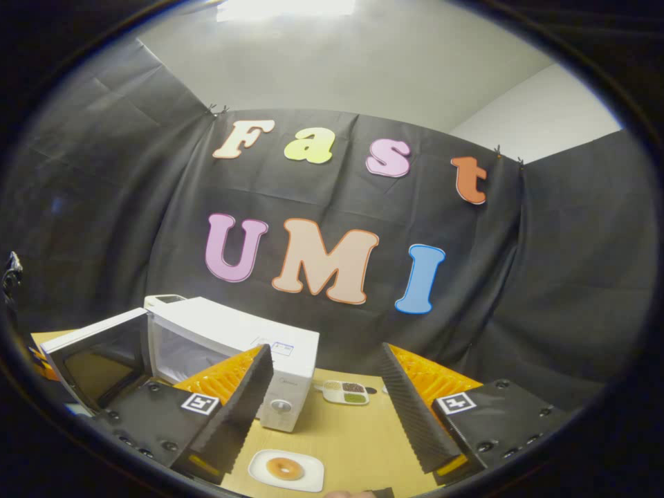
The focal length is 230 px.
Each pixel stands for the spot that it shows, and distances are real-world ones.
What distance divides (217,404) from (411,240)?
866mm

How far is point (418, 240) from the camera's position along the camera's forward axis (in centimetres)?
83.8

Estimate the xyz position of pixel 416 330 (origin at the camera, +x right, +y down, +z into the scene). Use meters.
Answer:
(0.341, 0.374, 0.798)

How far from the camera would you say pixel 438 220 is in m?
0.843

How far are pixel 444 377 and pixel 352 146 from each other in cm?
101.8

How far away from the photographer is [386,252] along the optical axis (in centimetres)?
83.5

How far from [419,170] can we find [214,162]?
3.108 feet

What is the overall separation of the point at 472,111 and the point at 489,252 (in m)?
2.076

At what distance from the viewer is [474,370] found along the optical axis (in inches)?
27.45

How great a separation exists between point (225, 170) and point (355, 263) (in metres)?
0.748

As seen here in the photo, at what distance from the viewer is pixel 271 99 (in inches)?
72.29

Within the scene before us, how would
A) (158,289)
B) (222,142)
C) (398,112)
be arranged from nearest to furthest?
(158,289)
(222,142)
(398,112)

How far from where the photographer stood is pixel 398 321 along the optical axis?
0.806 metres

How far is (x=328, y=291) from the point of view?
2.697 ft

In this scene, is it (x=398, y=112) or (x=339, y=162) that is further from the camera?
(x=398, y=112)

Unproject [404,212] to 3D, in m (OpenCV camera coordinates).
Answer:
(0.291, -0.167, 0.853)

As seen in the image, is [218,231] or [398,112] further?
[398,112]

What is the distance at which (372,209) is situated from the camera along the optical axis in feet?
2.820

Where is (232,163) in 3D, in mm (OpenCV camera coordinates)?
(-461, -452, 887)

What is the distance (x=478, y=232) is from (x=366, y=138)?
704mm

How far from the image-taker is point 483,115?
1430 mm

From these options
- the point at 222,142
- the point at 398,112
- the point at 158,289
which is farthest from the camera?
the point at 398,112

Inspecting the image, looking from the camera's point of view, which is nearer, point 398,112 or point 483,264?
point 483,264
